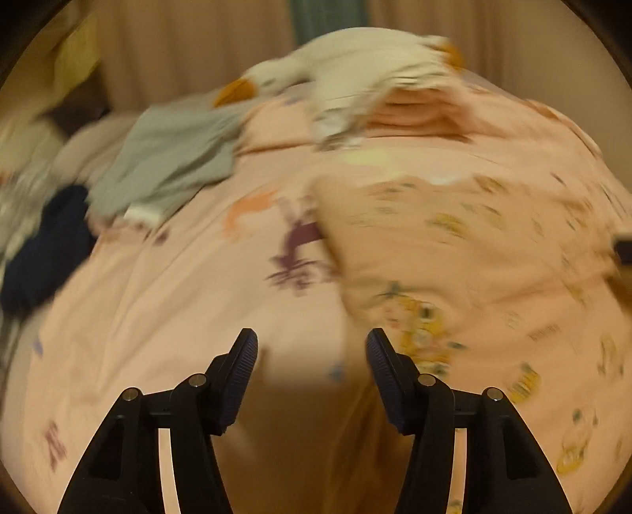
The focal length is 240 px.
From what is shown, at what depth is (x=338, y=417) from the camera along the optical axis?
0.366 ft

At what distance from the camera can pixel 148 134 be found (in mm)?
315

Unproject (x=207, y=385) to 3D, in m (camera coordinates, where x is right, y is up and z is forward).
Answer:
(-0.037, -0.039, 0.070)

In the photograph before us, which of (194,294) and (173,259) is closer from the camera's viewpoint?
(194,294)

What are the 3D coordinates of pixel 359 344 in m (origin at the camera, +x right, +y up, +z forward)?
(0.026, -0.044, 0.140)

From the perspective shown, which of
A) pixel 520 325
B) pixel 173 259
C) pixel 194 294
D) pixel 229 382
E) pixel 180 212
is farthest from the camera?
pixel 180 212

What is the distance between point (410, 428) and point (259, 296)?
0.450 feet

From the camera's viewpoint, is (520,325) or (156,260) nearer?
(520,325)

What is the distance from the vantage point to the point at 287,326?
0.509ft

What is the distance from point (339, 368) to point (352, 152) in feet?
0.876

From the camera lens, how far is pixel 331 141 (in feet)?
1.094

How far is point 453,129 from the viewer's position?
1.068ft

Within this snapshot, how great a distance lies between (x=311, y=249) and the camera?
0.200m

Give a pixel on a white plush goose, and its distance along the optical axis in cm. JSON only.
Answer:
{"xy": [356, 67], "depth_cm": 30.0}

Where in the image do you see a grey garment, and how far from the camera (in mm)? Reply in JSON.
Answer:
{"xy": [170, 166], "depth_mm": 292}

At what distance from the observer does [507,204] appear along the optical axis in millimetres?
204

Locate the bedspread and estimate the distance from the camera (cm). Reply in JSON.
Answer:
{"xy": [178, 316], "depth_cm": 16.9}

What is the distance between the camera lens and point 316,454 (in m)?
0.099

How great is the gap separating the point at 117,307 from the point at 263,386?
0.179 meters

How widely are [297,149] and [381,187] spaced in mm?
188
